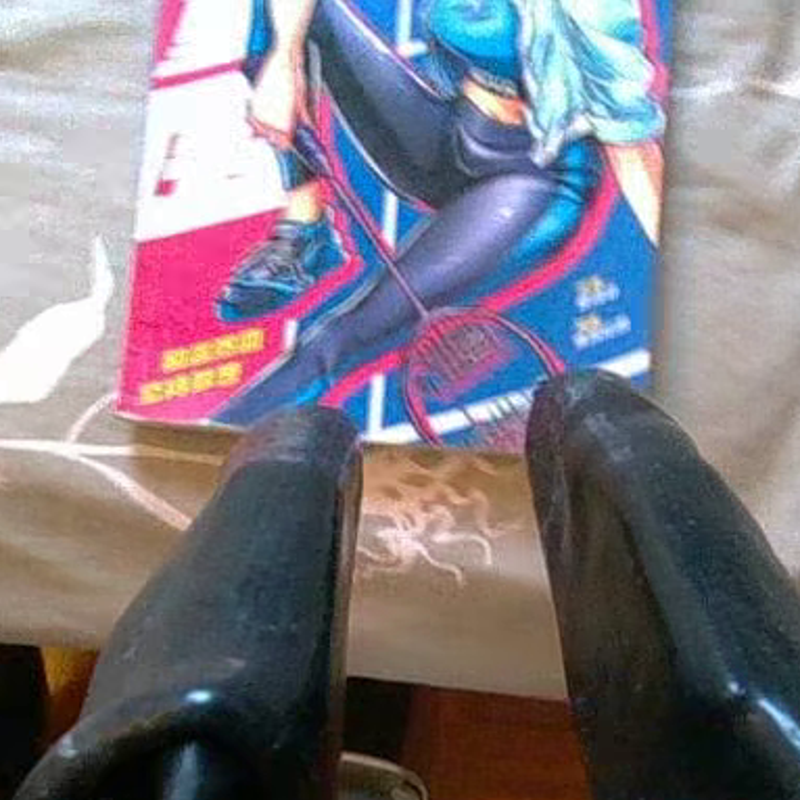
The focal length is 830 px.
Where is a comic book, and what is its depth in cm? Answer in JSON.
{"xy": [400, 193], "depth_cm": 23.2}
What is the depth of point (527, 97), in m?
0.232
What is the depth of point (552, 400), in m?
0.096
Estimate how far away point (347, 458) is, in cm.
8.1
